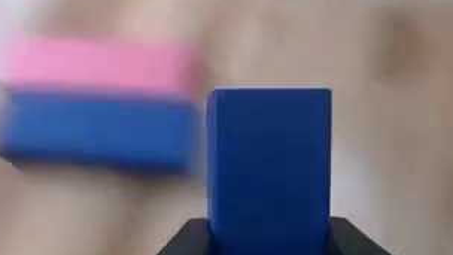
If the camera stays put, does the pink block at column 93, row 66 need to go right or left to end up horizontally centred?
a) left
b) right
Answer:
b)
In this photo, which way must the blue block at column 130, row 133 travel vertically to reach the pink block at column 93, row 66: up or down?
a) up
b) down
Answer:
a)
